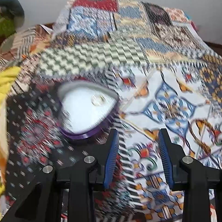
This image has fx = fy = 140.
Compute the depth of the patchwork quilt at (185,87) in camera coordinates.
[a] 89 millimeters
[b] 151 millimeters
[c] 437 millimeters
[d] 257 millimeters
[d]
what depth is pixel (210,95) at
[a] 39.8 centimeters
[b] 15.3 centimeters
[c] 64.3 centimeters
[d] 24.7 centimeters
[d]
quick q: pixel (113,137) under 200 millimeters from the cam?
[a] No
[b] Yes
[b]
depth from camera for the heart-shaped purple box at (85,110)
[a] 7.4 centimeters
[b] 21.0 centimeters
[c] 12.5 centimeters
[b]
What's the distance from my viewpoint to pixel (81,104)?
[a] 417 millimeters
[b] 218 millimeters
[b]
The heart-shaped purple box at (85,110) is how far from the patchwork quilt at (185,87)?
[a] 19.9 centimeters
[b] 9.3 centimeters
[a]
